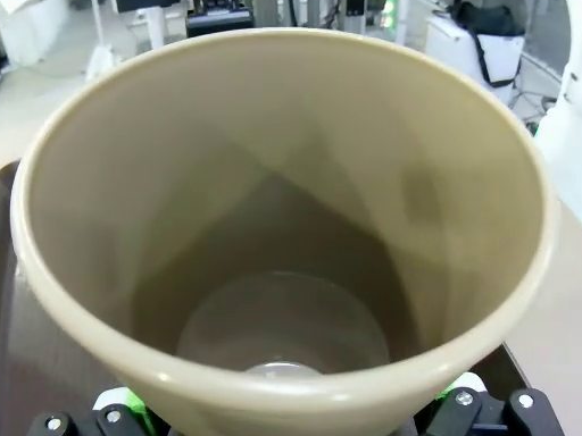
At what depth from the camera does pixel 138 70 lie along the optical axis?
3.89 inches

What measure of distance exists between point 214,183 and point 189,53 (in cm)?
4.1

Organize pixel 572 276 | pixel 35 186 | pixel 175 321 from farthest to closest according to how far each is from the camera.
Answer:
pixel 572 276
pixel 175 321
pixel 35 186

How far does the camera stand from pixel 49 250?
69 mm

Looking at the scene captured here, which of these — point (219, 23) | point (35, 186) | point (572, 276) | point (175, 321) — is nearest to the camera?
point (35, 186)

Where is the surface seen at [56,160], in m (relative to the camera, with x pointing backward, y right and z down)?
(-0.080, -0.051, -0.012)

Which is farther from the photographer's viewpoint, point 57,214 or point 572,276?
point 572,276

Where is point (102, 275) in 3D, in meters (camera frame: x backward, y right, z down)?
(-0.095, -0.046, 0.015)

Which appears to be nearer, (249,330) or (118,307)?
(118,307)

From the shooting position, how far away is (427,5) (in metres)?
3.403

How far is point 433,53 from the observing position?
1.786 meters

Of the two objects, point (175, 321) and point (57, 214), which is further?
point (175, 321)

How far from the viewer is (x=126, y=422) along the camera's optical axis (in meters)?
0.086

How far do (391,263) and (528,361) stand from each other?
0.469ft

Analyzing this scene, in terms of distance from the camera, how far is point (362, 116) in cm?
11.7

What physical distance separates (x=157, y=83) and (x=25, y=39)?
3.476 meters

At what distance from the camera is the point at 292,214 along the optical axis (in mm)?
140

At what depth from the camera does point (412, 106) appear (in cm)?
10.6

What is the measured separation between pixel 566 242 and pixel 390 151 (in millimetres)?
236

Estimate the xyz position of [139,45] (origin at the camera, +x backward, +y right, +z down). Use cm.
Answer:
(-256.4, -104.1, -119.7)

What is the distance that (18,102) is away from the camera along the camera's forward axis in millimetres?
2183

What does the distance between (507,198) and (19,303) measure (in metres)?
0.267

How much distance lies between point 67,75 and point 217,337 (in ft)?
9.478
